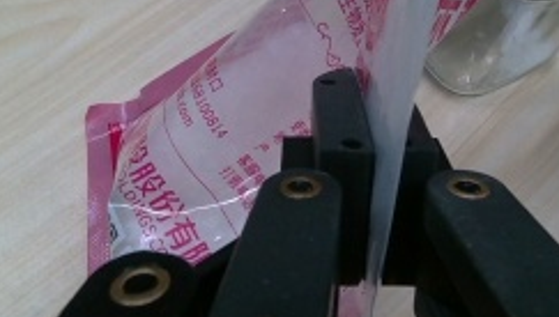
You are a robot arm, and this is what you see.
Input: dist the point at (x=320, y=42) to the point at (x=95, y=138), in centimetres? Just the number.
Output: 11.4
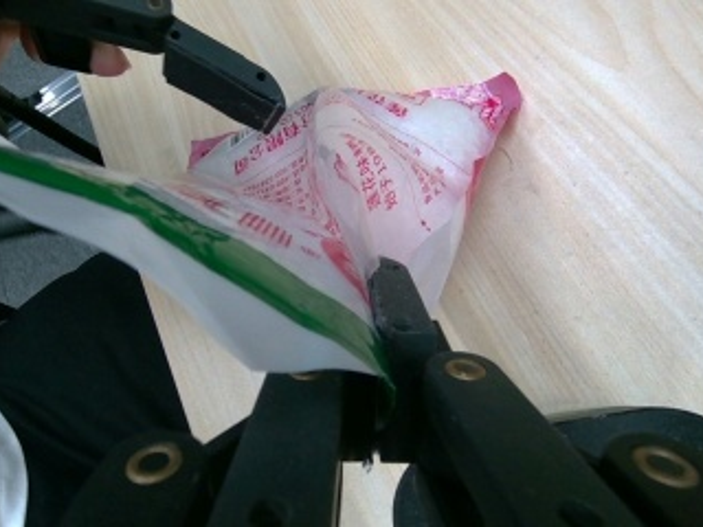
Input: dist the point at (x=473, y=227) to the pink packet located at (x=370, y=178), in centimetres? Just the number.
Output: 6.1
